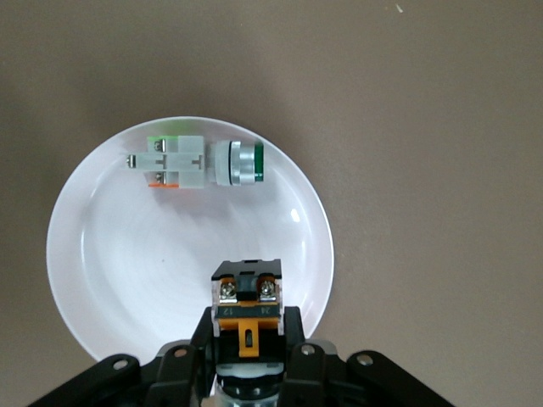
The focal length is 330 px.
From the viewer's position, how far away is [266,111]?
0.707ft

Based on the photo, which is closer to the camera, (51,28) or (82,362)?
(51,28)

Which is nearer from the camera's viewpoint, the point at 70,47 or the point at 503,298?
the point at 70,47

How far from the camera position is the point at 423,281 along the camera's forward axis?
0.23 metres

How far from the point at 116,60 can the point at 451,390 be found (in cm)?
32.9

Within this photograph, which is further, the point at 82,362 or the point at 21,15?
the point at 82,362

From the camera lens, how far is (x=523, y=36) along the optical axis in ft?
0.70

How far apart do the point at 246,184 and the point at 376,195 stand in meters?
0.09

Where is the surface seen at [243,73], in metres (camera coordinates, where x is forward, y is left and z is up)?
(0.213, 0.019, 0.085)

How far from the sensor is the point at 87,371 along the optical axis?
0.11 metres

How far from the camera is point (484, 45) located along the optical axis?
0.21 metres

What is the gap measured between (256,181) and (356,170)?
0.07 m

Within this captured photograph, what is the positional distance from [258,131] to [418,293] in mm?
159

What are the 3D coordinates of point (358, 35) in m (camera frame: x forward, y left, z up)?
(0.211, -0.055, 0.110)

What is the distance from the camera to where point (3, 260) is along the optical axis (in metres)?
0.23

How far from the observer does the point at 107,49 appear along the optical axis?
0.688ft

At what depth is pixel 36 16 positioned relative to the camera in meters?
0.21
